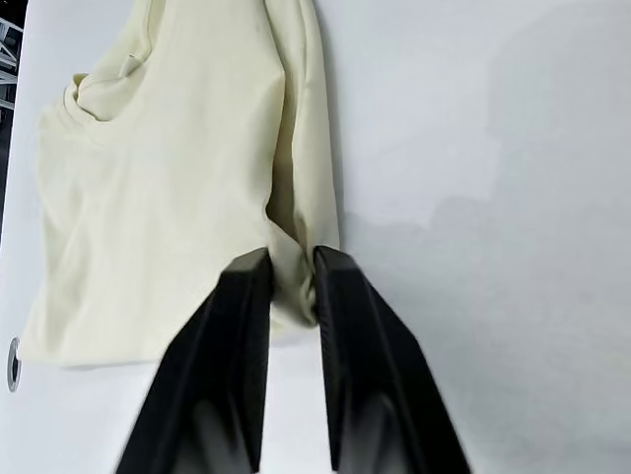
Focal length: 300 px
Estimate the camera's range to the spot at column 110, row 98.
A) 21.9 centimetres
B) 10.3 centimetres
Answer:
A
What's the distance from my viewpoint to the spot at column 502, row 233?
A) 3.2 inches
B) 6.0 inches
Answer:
A
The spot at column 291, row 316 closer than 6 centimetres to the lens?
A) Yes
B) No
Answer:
B
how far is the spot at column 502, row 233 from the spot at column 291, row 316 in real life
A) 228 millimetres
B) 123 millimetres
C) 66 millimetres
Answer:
C
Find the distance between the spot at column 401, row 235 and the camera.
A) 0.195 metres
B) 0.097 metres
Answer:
B
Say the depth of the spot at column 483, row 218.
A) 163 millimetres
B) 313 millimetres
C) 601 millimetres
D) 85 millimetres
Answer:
D
